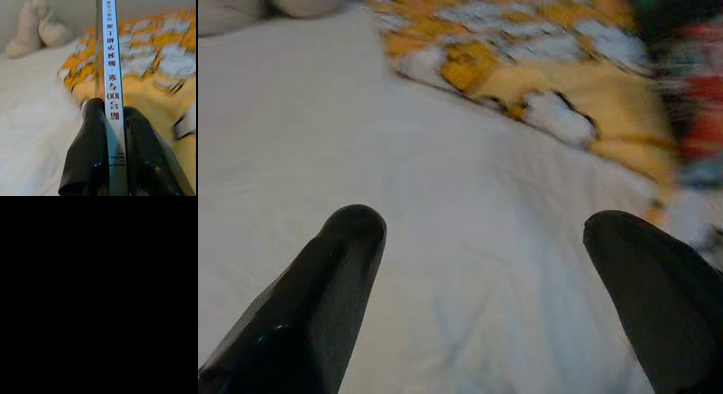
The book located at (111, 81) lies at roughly 3.7 inches from the camera.
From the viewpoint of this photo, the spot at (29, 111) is 18.6 inches away.
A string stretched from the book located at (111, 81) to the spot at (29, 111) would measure 17.0 inches.
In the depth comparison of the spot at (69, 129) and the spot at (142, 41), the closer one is the spot at (69, 129).
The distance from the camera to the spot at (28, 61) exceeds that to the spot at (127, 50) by 10.1 inches.
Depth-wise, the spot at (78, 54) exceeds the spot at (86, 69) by 7.8 inches.
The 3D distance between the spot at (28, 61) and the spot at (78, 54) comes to 13.2 inches.
